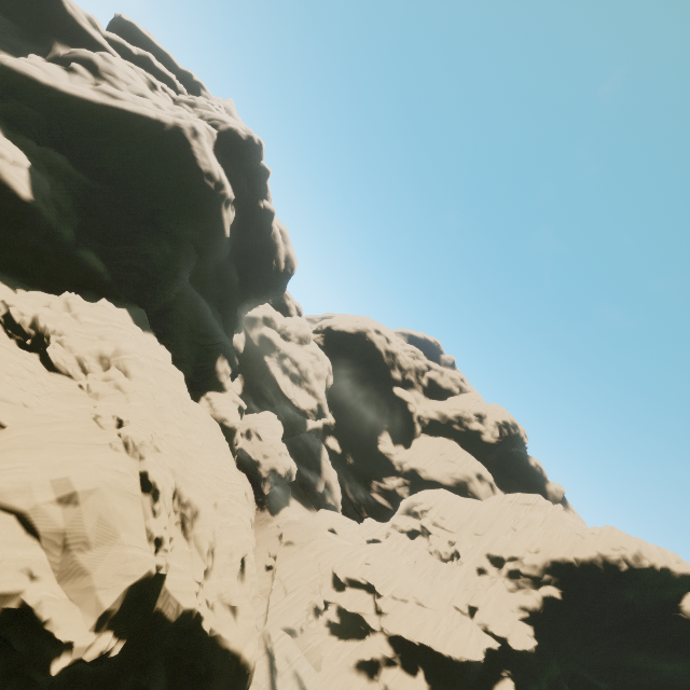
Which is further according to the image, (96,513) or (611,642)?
(611,642)

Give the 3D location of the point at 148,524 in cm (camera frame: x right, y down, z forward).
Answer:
(-953, 870, 1672)

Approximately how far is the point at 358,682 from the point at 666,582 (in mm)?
35338

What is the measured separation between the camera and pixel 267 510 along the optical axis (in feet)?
192

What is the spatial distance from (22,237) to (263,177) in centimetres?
4211

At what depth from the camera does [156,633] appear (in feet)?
55.0

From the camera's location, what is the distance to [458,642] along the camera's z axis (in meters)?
35.4

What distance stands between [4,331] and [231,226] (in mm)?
35969

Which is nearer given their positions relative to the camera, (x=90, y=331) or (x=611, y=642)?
(x=90, y=331)

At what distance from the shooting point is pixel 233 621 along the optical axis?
22.8 metres

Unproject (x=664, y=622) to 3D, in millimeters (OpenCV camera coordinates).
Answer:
(33588, 29170, 36250)

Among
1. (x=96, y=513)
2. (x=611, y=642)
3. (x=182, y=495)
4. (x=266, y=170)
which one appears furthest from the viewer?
(x=266, y=170)

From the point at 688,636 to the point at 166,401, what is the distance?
5548 cm

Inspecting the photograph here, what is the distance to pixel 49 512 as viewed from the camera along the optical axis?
41.6 feet

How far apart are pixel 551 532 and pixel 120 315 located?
56.1m

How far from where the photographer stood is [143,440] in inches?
734

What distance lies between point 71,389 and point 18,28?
141 ft

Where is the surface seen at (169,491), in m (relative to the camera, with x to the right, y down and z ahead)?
(-9.95, 8.30, 19.59)

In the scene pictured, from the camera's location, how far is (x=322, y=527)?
60344mm

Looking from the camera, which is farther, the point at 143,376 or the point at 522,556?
the point at 522,556

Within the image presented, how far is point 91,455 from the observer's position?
1546 cm

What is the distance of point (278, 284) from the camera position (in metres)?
69.1

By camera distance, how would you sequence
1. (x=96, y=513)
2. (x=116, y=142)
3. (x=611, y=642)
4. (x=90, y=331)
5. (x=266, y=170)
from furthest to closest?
1. (x=266, y=170)
2. (x=611, y=642)
3. (x=116, y=142)
4. (x=90, y=331)
5. (x=96, y=513)
